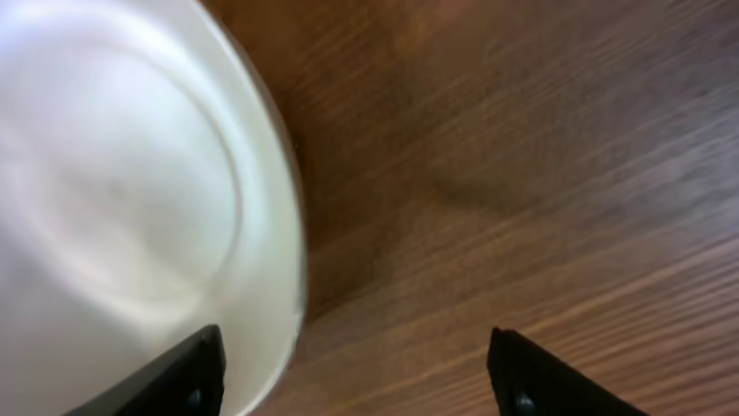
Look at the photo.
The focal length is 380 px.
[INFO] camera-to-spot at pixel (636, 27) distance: 120 mm
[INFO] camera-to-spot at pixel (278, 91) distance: 144 mm
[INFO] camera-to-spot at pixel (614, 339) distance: 159 mm
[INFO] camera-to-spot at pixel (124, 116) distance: 157 mm
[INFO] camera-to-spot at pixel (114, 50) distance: 145 mm
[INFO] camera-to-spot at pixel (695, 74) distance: 122 mm
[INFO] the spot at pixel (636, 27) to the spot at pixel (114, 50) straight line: 188 mm
